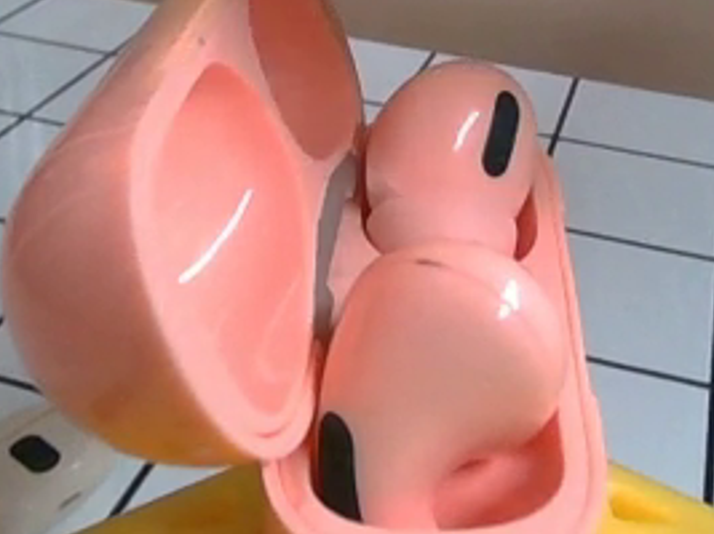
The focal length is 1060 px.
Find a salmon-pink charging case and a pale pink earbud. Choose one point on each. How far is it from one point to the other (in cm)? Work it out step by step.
Salmon-pink charging case: pixel (169, 279), depth ≈ 5.4 cm
Pale pink earbud: pixel (450, 153), depth ≈ 8.3 cm
Gap in the image plane ≈ 1.7 cm
Depth gap = 8.3 - 5.4 = 2.9 cm
Straight-line distance = sqrt(gap in the image plane^2 + depth gap^2) = sqrt(1.7^2 + 2.9^2) = 3.4 cm
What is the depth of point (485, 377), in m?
0.063
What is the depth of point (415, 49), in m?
0.740
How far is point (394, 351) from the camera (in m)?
0.064
